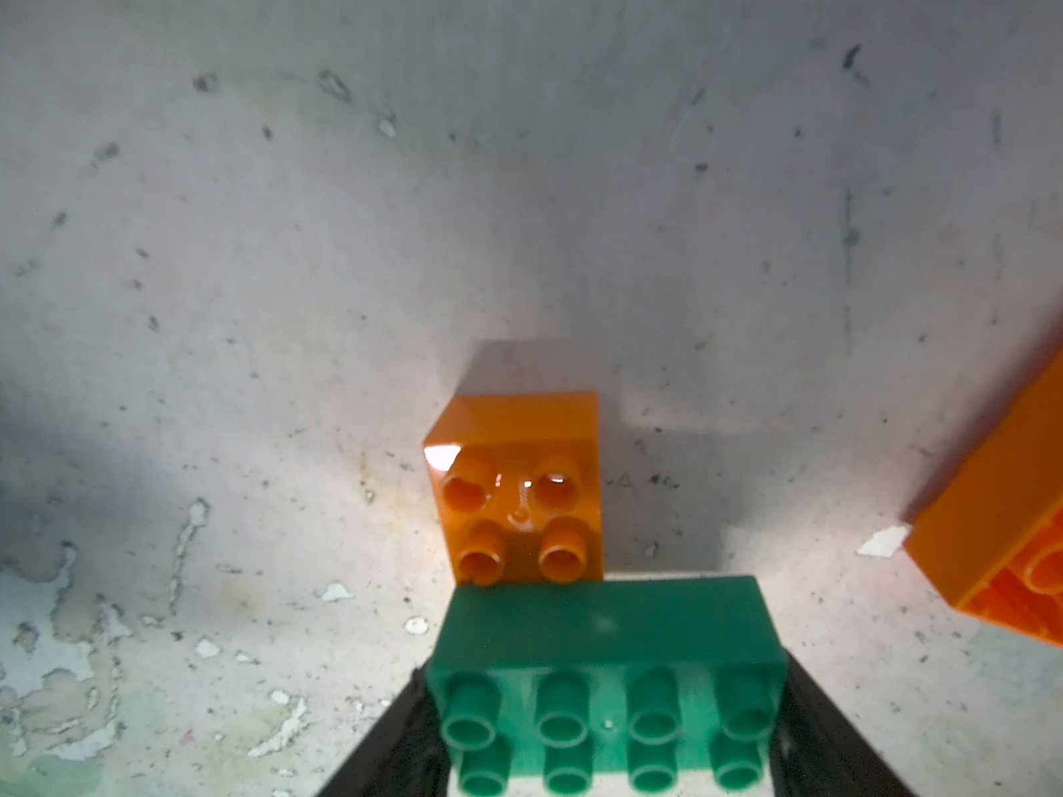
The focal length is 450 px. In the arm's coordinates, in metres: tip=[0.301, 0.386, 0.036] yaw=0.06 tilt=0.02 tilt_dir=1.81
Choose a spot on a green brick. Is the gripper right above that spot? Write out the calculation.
Green brick: at (610, 641)
Spot straight below the gripper: (600, 667)
Gap right in the picture ≈ 0.001 m
Gap up in the picture ≈ 0.020 m
Picture right, in the arm's axes = (cos(yaw), sin(yaw)) = (cos(0.06), sin(0.06)) = (0.998, 0.060)
Picture up, in the arm's axes = (-sin(yaw), cos(yaw)) = (-0.060, 0.998)
Move = gap right × picture right + gap up × picture up = 0.001 × (0.998, 0.060) + 0.020 × (-0.060, 0.998) = (0.000, 0.020) m
Target = tip + move = (0.301, 0.386) + (0.000, 0.020) = (0.301, 0.406) m
Length of the move = √(0.000² + 0.020²) = 0.02000 m
Lined up (within 0.02 m)? 0.02000 ≥ 0.02, so no
